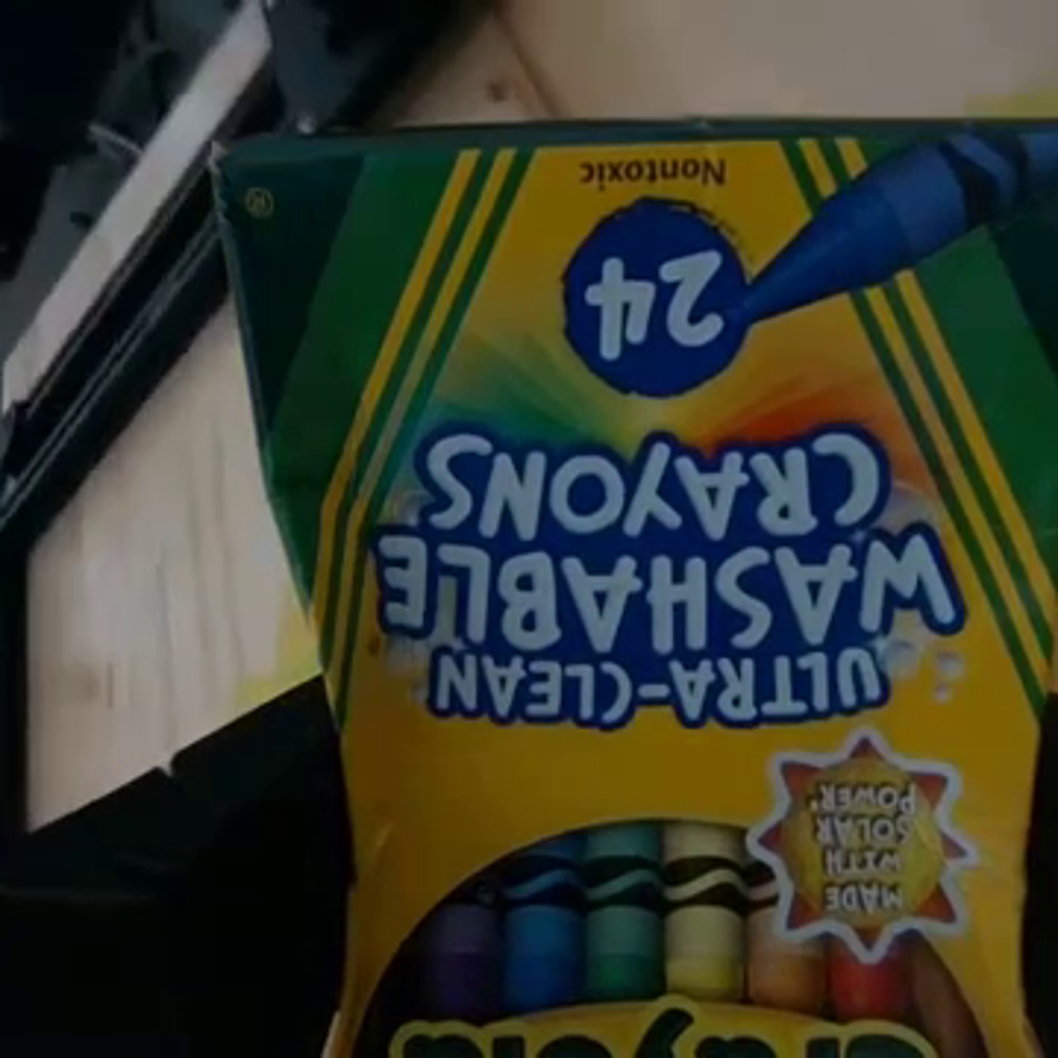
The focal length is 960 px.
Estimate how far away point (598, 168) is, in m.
0.083
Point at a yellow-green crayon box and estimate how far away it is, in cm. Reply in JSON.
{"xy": [668, 357], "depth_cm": 8.5}
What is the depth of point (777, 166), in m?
0.083
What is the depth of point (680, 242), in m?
0.084
